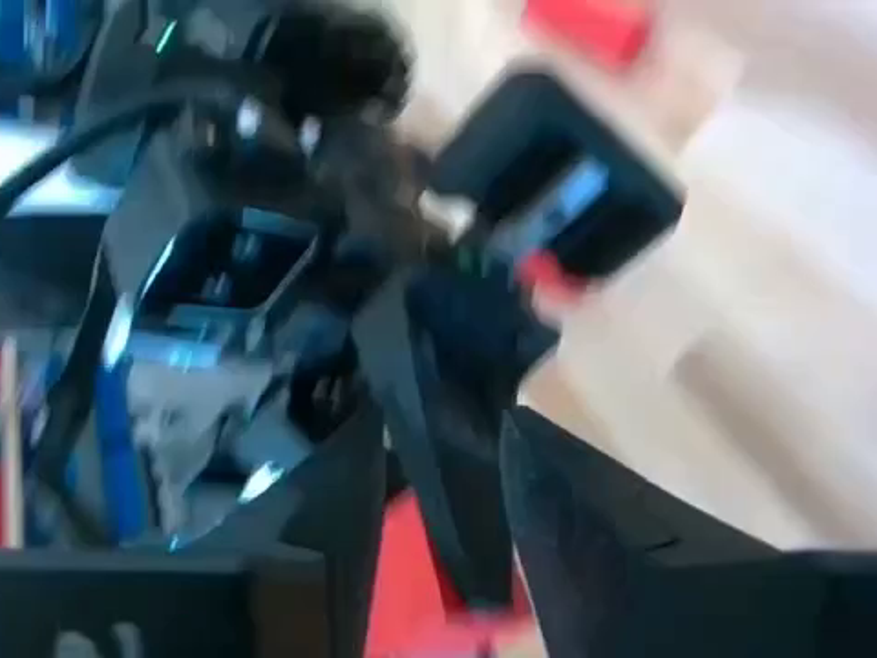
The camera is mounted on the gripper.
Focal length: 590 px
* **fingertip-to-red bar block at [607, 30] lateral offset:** 4.5 inches right
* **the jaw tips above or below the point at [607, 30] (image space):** below
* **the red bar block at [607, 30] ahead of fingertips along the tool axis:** 10.9 inches
